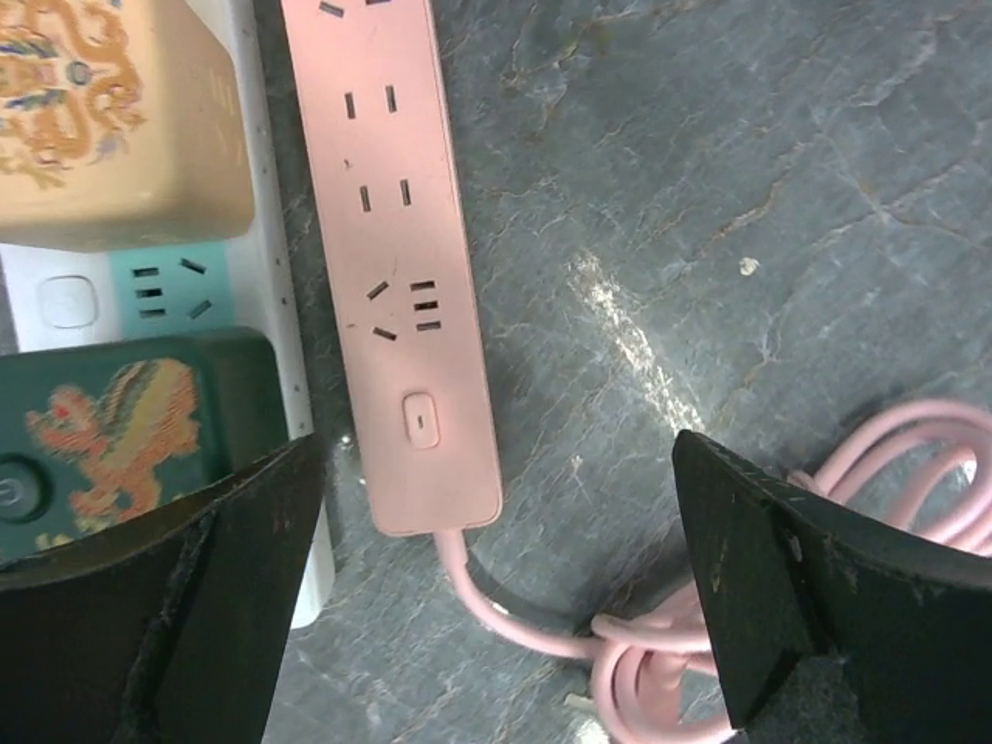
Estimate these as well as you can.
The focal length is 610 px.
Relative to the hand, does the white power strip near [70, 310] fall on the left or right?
left
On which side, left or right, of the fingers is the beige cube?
left
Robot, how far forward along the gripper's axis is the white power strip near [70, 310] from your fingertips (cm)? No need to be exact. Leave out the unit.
5
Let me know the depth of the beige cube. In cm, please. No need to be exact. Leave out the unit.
12
